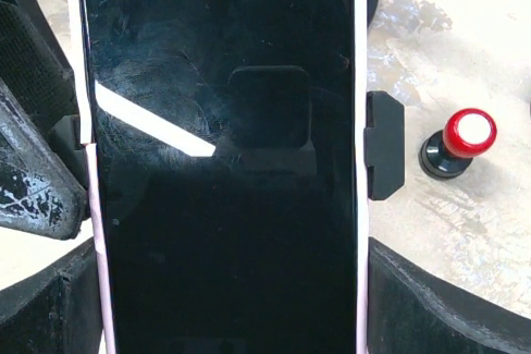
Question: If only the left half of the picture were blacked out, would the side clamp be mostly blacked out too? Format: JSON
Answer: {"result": "no"}

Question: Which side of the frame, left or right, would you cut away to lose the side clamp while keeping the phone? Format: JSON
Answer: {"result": "right"}

